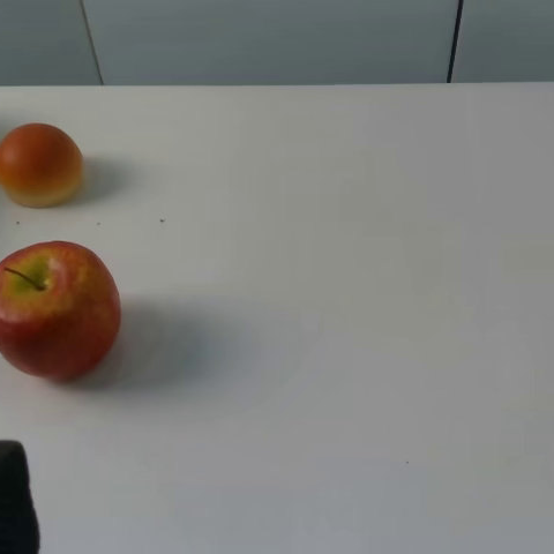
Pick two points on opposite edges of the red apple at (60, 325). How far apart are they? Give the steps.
Actual size: about 8.3 cm
Opposite edges: (22, 249), (84, 373)
Size in the image = sqrt((84 - 22)^2 + (373 - 249)^2) = 139 px
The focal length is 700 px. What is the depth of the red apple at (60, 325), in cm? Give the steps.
Distance = focal length * actual size / size in the image = 700 * 8.3 / 139 = 41.8 cm
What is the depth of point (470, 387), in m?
0.429
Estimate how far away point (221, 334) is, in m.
0.458
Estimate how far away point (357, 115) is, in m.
0.605
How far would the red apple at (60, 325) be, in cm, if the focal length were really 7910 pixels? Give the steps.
Distance = focal length * actual size / size in the image = 7910 * 8.3 / 139 = 472.3 cm
